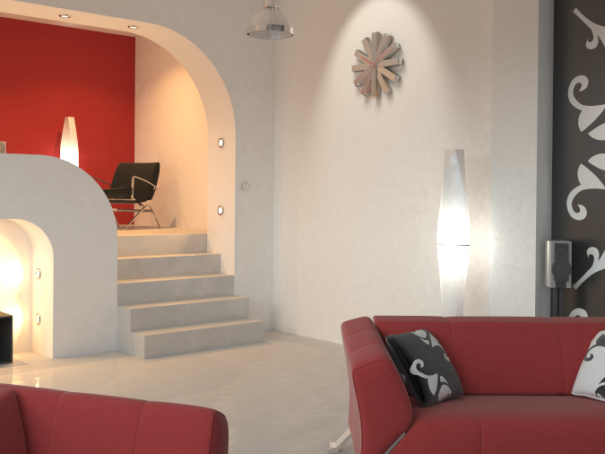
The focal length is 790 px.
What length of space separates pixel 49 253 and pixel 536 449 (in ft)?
15.2

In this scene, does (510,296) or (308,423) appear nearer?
(308,423)

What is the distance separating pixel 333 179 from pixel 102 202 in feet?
7.12

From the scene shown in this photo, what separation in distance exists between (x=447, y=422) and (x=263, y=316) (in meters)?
4.77

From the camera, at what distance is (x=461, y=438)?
3.66 meters

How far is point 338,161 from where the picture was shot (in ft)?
24.9

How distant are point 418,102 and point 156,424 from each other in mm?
4682

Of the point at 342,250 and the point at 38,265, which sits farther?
the point at 342,250

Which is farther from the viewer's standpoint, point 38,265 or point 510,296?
point 38,265

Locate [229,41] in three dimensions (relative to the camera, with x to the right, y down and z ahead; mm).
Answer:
(-737, -1856, 7916)

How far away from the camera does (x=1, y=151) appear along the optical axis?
283 inches

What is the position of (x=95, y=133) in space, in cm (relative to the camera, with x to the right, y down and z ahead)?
(-267, -121, 1024)

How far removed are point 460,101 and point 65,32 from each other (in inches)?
223

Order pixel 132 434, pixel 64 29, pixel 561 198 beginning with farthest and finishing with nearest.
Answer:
pixel 64 29, pixel 561 198, pixel 132 434

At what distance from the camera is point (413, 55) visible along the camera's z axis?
6.85m

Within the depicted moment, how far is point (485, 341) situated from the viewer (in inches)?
171

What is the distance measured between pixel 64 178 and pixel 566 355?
445cm

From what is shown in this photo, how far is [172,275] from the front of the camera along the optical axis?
25.9ft

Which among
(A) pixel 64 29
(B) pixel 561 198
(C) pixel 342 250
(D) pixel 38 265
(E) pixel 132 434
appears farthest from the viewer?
(A) pixel 64 29

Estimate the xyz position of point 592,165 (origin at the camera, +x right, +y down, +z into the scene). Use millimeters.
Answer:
(2052, -436, 5608)

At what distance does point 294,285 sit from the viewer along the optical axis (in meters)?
8.13

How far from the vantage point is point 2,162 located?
6.51m

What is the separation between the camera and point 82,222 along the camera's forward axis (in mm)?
6983
